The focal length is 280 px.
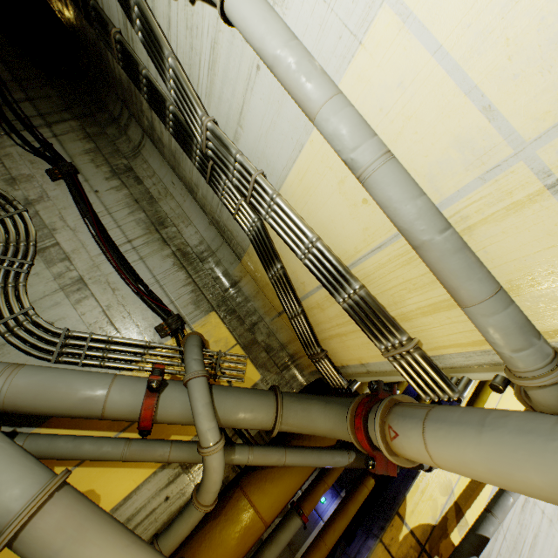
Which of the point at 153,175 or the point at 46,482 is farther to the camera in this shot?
the point at 153,175

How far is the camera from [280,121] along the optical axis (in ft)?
7.82

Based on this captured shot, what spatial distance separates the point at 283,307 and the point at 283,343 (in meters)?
0.96

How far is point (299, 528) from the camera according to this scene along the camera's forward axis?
4.30 meters

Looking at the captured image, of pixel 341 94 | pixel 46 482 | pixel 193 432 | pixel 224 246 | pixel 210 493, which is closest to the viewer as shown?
pixel 341 94

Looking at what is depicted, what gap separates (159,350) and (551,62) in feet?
14.6

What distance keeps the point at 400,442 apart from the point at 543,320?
5.20 feet

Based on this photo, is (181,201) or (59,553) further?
(181,201)

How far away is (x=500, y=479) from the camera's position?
1790 millimetres

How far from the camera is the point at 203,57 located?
2686mm

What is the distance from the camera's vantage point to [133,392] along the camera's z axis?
3.18 meters

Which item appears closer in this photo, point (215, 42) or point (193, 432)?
point (215, 42)

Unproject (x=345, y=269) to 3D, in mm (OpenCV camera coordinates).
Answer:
(613, -84, 2564)

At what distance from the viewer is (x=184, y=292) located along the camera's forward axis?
4.47m

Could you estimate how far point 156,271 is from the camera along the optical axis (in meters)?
4.43

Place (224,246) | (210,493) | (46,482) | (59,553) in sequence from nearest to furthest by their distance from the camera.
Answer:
(59,553)
(46,482)
(210,493)
(224,246)

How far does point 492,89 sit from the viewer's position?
1315 mm

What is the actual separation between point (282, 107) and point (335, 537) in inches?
217

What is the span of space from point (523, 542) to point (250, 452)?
5.51 m

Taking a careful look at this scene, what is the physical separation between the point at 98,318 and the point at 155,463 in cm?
209

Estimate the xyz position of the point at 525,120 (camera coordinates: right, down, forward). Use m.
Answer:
(1.14, -0.73, 1.29)

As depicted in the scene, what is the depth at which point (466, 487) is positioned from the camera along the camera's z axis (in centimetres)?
498

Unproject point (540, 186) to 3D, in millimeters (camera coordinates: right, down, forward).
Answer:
(1279, -453, 1362)
